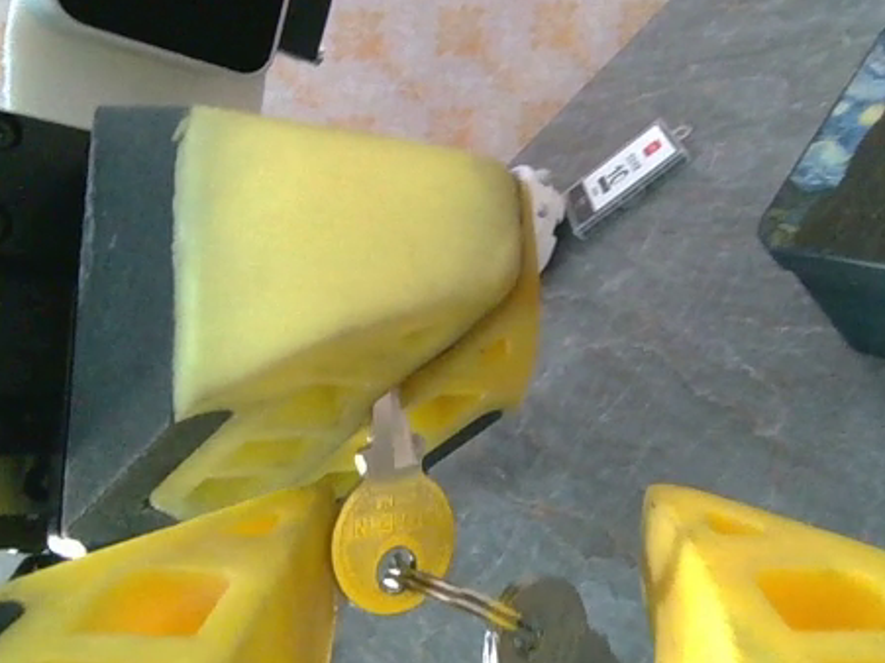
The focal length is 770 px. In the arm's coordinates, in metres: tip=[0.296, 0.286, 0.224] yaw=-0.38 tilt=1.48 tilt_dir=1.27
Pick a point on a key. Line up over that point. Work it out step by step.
Key: pixel (395, 509)
Spot straight below the gripper: (491, 521)
Gap right in the picture: about -0.006 m
Gap up in the picture: about -0.002 m
Picture right, in the arm's axes = (cos(yaw), sin(yaw)) = (cos(-0.38), sin(-0.38)) = (0.929, -0.371)
Picture up, in the arm's axes = (-sin(yaw), cos(yaw)) = (0.371, 0.929)
Move = gap right * picture right + gap up * picture up = -0.006 * (0.929, -0.371) + (-0.002) * (0.371, 0.929) = (-0.006, 0.000) m
Goal = tip + move = (0.296, 0.286) + (-0.006, 0.000) = (0.290, 0.286) m
Length of the move = sqrt((-0.006)^2 + 0.000^2) = 0.006 m
Lined up before moving (within 0.02 m)? 0.006 < 0.02, so yes
